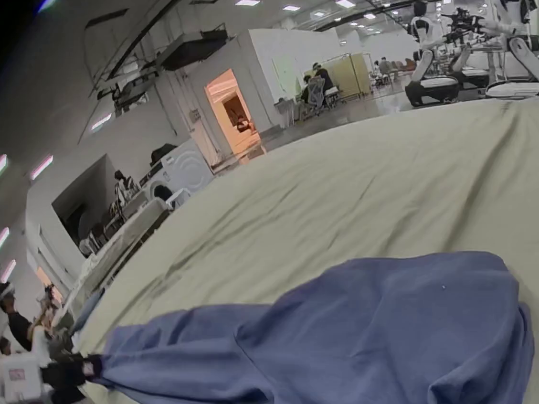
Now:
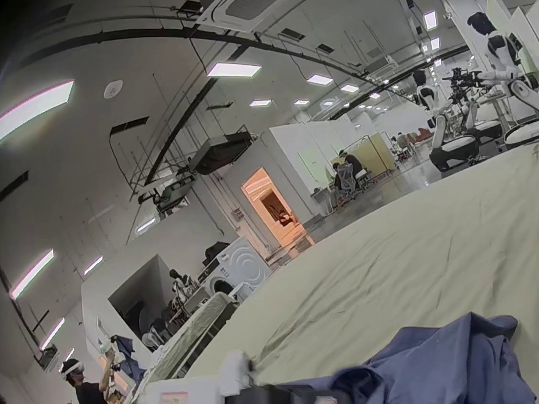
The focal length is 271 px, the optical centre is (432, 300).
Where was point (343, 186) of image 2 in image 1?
[309, 101]
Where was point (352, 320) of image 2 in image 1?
[251, 248]
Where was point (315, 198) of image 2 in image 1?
[278, 108]
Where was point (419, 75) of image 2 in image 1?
[420, 6]
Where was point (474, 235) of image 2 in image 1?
[398, 176]
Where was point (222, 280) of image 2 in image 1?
[162, 185]
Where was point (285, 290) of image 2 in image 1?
[210, 204]
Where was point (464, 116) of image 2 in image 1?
[455, 57]
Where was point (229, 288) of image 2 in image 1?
[168, 193]
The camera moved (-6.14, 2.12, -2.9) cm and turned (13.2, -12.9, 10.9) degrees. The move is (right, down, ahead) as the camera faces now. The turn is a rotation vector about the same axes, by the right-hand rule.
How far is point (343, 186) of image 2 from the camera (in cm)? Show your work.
Same point in image 1: (309, 101)
Lens distortion: too large to triangulate
Depth by eye ≈ 670.3 cm
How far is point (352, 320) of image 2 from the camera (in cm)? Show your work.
Same point in image 1: (251, 248)
Lens distortion: too large to triangulate
Depth by eye ≈ 43.9 cm
